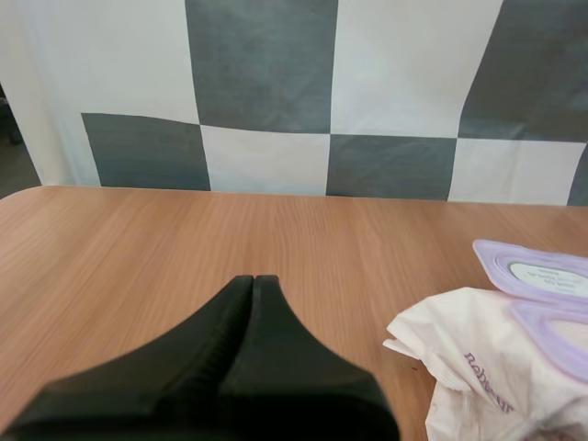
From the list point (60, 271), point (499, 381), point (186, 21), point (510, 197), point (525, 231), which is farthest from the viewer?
point (510, 197)

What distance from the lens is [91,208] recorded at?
41.5cm

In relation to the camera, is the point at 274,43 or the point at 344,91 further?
the point at 344,91

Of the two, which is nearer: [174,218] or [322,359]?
[322,359]

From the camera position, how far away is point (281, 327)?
3.46 inches

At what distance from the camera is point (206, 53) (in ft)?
1.249

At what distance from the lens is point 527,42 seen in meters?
0.358

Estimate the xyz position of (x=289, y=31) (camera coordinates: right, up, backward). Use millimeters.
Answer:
(-11, 196, -372)

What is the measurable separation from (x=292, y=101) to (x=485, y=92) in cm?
21.6

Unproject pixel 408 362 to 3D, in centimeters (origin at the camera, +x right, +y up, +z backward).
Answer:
(7.7, -10.3, -25.5)

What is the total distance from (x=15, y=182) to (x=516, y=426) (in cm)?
237.1

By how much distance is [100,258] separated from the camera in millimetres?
339

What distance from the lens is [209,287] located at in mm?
312

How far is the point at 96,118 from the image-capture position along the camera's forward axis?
428mm

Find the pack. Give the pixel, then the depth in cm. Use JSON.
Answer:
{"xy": [477, 367], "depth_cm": 17.8}

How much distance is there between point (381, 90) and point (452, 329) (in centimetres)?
28.6

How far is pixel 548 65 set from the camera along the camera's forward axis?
37.1 cm

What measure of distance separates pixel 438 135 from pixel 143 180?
37.8 cm
